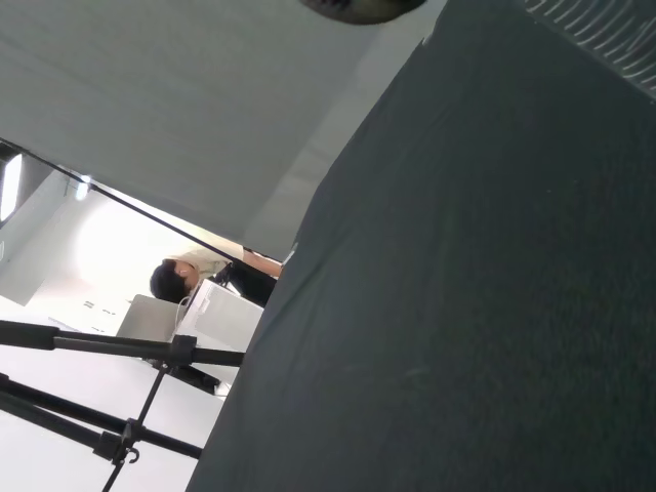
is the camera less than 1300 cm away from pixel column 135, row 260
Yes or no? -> Yes
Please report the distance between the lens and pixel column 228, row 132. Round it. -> Maybe 213 cm.
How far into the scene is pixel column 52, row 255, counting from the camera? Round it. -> Approximately 765 cm.
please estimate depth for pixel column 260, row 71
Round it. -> The depth is 191 cm.
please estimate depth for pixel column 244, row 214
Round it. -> Depth: 250 cm.
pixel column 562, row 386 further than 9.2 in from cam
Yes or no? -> No
